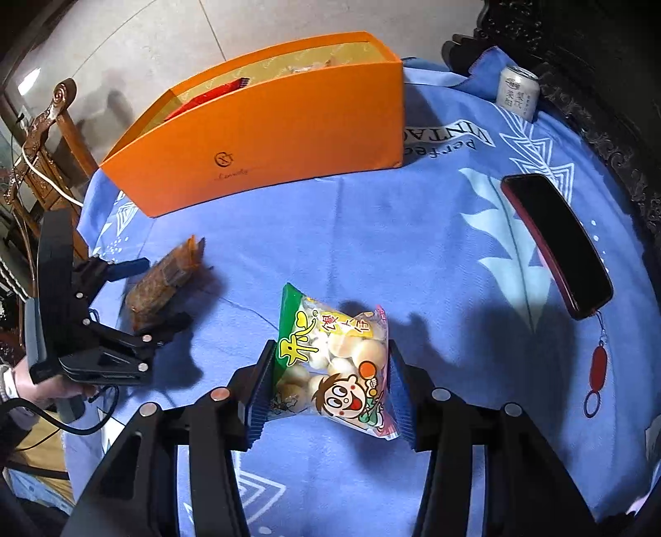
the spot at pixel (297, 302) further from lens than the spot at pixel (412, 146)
Nope.
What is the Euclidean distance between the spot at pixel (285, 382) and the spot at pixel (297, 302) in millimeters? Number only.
35
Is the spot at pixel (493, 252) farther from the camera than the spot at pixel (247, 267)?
Nope.
